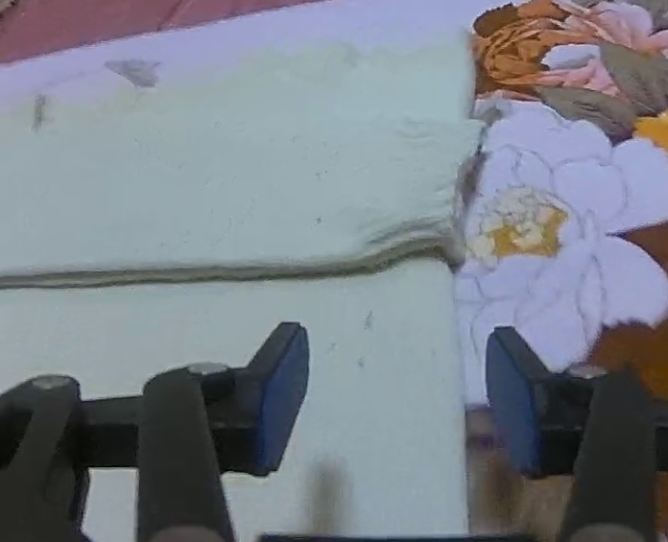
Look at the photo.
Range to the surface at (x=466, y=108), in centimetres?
32
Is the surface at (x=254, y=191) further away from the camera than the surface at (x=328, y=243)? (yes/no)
Yes.
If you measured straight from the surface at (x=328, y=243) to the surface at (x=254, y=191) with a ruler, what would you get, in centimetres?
6
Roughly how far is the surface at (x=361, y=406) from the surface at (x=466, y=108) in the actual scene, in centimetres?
17
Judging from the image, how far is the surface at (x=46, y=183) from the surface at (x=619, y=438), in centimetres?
36
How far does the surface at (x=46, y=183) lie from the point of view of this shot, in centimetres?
37
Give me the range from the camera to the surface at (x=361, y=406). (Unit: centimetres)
22
